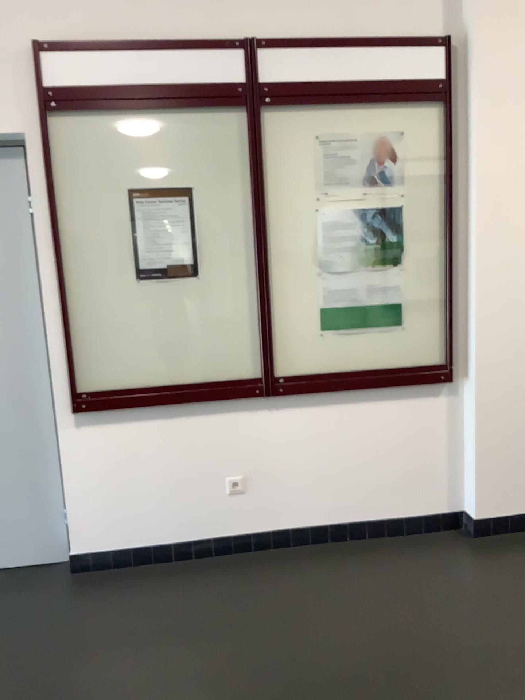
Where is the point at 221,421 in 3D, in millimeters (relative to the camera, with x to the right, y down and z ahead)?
(-204, 354, 2850)

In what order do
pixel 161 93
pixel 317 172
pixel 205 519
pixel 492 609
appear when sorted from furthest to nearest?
1. pixel 205 519
2. pixel 317 172
3. pixel 161 93
4. pixel 492 609

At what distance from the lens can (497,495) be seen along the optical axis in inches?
117

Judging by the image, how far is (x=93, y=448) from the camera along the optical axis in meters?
2.78

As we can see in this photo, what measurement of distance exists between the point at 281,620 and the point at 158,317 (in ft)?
4.60

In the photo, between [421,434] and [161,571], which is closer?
[161,571]

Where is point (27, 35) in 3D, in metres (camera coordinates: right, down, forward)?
(-1.00, -1.32, 2.49)

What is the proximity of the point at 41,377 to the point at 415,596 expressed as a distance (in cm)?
195

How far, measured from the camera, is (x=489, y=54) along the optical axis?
2.66 m

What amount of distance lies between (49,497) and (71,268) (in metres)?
1.14

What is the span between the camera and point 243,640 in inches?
89.2

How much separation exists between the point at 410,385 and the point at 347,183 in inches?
40.4

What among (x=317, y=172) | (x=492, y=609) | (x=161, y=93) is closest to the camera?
(x=492, y=609)

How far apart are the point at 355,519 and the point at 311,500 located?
0.84ft

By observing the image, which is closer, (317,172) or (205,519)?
(317,172)

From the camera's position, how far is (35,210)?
2.57 meters

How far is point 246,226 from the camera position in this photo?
2.71 m

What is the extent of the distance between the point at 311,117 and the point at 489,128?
0.81m

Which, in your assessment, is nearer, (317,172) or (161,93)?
(161,93)

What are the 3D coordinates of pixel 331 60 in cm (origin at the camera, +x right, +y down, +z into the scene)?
(30, -128, 263)

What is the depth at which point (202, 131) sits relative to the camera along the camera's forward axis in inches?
103

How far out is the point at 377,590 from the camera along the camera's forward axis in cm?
254

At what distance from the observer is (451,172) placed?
278 centimetres
